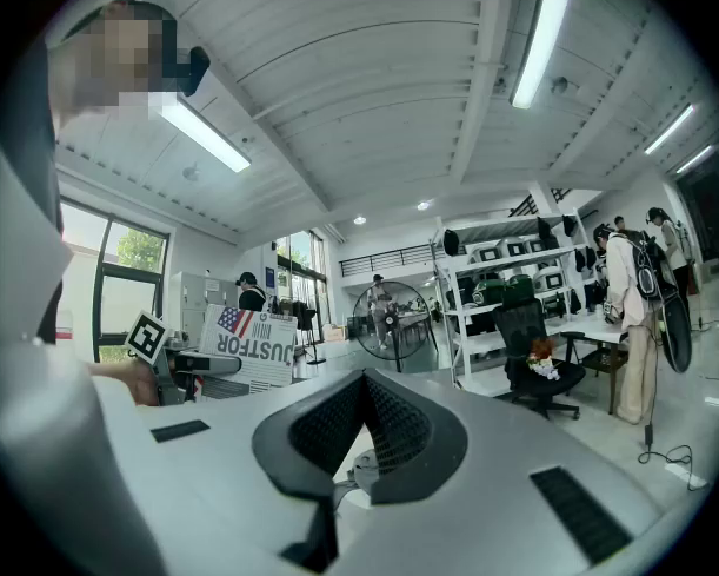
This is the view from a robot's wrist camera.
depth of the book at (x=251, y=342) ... 28 centimeters.
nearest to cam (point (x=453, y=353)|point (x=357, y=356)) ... Point (x=453, y=353).
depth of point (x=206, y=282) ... 198 centimeters.
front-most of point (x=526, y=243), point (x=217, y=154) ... Point (x=217, y=154).
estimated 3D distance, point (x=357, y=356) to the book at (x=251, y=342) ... 372 centimeters.
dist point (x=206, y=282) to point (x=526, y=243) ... 401 centimeters.
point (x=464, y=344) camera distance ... 150 centimeters.
